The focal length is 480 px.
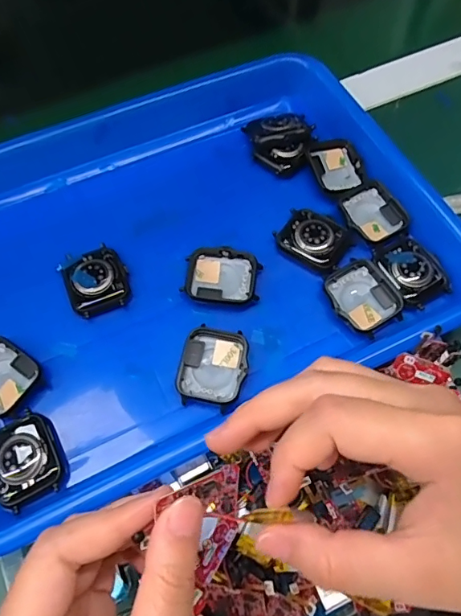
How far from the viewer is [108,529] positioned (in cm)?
15.8

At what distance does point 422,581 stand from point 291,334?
154mm

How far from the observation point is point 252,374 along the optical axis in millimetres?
278

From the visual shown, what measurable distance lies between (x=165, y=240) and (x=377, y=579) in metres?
0.233

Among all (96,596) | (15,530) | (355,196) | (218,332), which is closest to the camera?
(96,596)

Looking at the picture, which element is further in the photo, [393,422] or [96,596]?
[96,596]

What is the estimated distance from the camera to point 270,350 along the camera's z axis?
0.286 m

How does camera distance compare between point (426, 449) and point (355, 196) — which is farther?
point (355, 196)

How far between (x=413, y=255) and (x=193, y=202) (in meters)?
0.152

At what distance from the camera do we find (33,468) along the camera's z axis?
24.6 cm

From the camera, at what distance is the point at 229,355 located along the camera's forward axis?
281 millimetres

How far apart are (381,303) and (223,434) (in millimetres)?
151

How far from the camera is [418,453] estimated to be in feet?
0.512

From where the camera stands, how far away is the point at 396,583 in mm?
159

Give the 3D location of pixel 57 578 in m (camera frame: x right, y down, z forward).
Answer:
(-0.054, 0.085, 0.150)

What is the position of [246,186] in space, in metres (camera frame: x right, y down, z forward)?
(0.011, -0.087, 0.342)

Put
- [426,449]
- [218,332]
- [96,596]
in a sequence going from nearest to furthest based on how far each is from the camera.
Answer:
[426,449], [96,596], [218,332]

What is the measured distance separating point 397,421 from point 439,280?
16.6 centimetres

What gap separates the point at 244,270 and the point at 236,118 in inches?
5.94

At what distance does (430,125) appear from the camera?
43.9 cm

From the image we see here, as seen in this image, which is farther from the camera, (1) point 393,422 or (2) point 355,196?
(2) point 355,196

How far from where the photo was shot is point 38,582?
149mm

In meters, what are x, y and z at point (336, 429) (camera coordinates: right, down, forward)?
(0.035, 0.040, 0.159)
